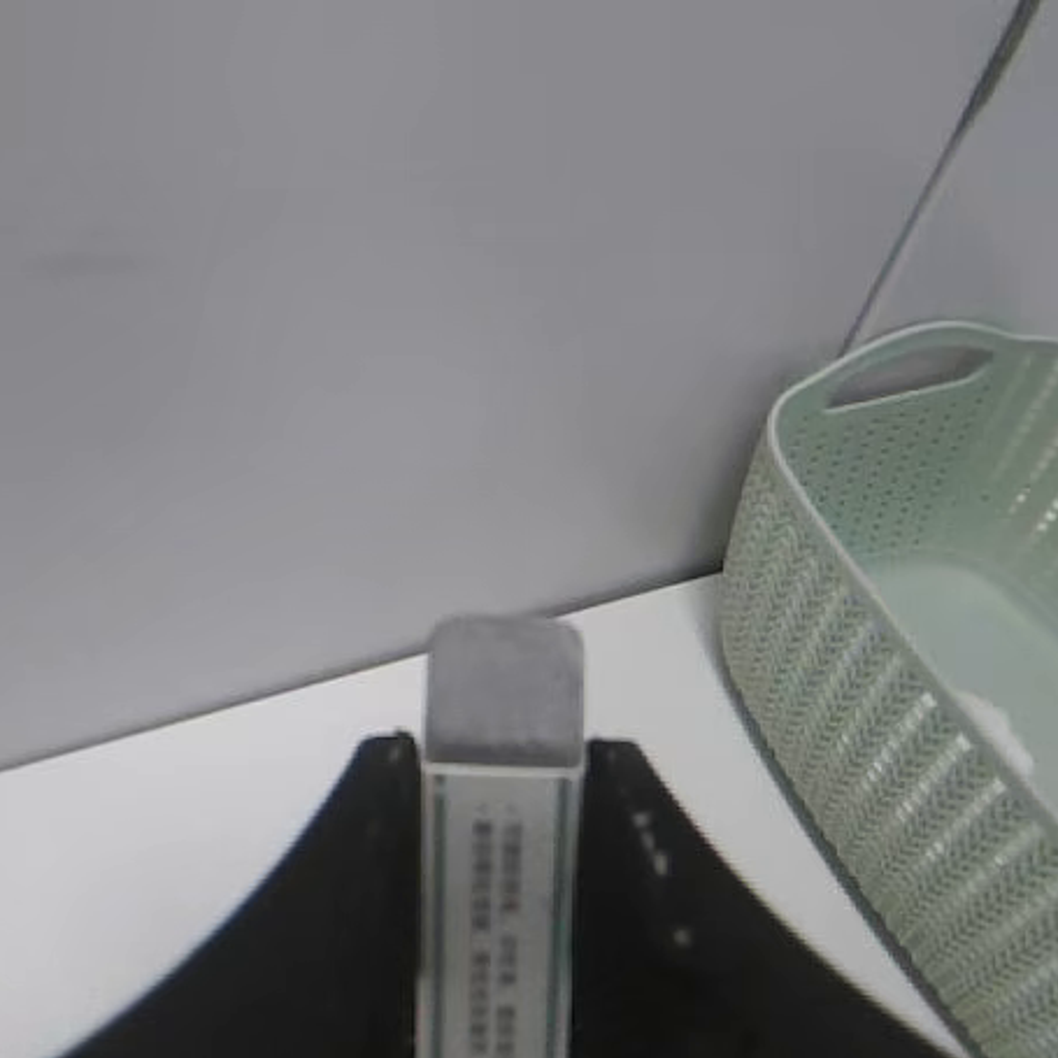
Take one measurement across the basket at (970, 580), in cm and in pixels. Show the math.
Real size ≈ 19.5 cm
Edge pixels: (968, 326), (968, 1033)
Size in pixels = 1033 − 326 = 707 px
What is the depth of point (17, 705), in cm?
28.7
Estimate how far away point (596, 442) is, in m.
0.312
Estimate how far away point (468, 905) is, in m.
0.112
